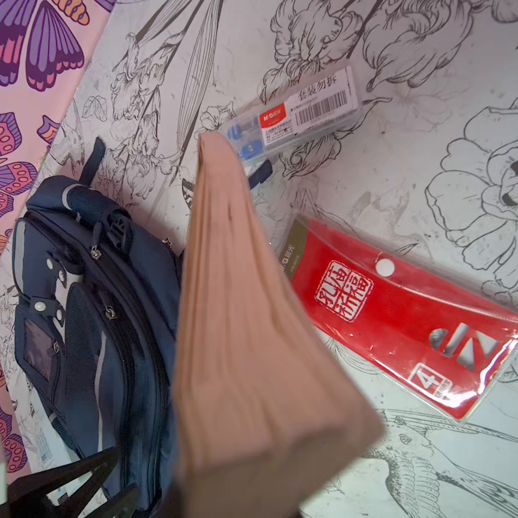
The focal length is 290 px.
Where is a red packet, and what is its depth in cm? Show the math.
Location: (427, 330)
Opposite edges: (368, 360), (415, 266)
Size in pixels = √((415 - 368)² + (360 - 266)²) = 105 px
Physical size ≈ 7.7 cm
Depth = focal length × physical size / size in pixels = 290 × 7.7 / 105 = 21.3 cm
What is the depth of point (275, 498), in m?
0.087
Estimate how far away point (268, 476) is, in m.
0.080
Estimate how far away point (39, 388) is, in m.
0.489
